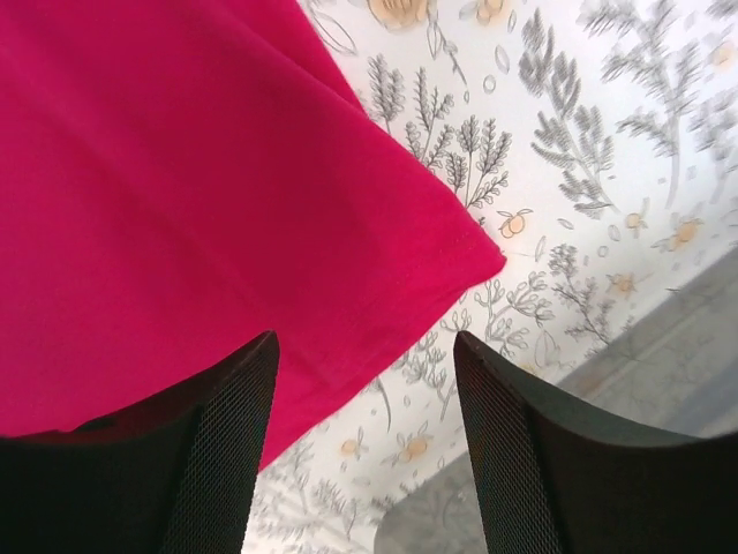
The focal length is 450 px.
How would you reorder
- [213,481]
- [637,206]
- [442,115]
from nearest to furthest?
[213,481] < [442,115] < [637,206]

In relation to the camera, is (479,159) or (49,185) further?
(479,159)

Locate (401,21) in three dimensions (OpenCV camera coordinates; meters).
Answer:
(0.013, -0.105, 0.181)

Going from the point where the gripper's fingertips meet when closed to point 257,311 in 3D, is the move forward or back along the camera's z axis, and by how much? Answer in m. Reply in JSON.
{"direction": "forward", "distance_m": 0.061}

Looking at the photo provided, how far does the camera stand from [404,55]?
7.33 inches

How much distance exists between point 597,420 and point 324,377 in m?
0.166

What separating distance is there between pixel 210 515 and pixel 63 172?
5.71 inches

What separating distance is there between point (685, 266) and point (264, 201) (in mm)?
250

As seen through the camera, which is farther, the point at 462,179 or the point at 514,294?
the point at 514,294

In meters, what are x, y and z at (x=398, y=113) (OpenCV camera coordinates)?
(0.012, -0.072, 0.194)

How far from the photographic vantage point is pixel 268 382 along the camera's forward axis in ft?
0.436

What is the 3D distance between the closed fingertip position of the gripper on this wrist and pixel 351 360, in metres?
0.082

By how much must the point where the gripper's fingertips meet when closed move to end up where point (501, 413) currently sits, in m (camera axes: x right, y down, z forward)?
(0.030, 0.009, -0.052)

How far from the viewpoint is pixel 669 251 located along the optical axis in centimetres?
26.4

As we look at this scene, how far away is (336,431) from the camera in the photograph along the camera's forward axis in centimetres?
25.0

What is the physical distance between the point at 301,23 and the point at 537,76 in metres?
0.108

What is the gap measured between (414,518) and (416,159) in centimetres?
22.8

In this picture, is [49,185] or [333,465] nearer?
[49,185]

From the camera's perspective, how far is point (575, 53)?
20.5 cm

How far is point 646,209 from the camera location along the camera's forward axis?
248 mm

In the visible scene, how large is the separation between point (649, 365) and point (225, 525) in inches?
11.44

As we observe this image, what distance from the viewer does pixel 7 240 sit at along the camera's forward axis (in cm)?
17.2

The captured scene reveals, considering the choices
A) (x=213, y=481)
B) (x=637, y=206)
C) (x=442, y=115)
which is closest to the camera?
(x=213, y=481)

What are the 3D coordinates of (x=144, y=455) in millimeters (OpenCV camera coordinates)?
(-31, 24, 62)

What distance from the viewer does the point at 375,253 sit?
0.700ft

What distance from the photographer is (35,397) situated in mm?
198

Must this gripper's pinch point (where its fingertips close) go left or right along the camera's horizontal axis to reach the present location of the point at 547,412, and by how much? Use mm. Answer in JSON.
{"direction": "right", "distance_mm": 33}
